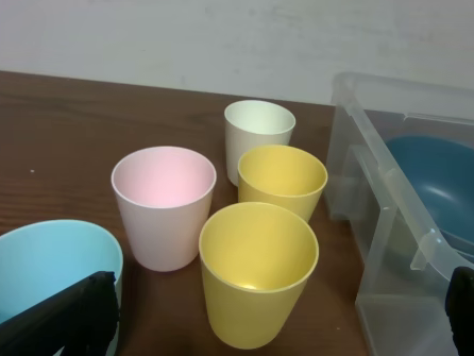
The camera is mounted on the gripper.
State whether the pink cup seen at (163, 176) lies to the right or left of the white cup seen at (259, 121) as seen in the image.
Left.
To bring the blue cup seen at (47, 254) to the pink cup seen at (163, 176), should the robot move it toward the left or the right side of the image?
Right.
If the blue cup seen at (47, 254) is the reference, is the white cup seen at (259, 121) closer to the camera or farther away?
Farther.
